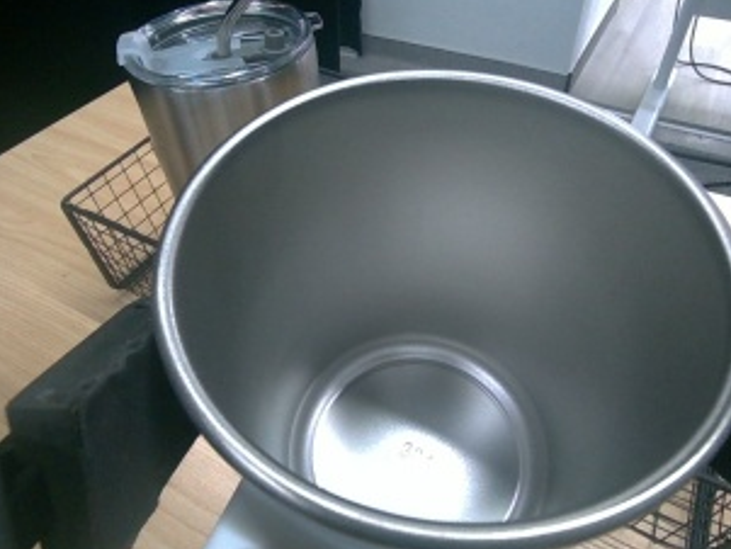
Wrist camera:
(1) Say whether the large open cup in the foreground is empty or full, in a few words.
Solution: It is empty.
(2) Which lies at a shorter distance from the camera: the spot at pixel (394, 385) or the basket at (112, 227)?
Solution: The spot at pixel (394, 385), it seems.
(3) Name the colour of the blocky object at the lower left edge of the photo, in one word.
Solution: Black
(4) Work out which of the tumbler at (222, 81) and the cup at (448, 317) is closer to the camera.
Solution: Going with the cup.
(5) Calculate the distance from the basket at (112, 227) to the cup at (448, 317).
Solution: Around 22.7 cm, point to point.
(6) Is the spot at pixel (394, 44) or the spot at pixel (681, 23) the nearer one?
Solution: Looks like the spot at pixel (681, 23).
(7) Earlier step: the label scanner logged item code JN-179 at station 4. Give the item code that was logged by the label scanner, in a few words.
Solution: JN-179
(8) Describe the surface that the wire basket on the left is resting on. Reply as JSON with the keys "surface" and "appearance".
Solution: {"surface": "table", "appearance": "light wood grain"}
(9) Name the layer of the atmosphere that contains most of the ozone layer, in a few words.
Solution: The stratosphere
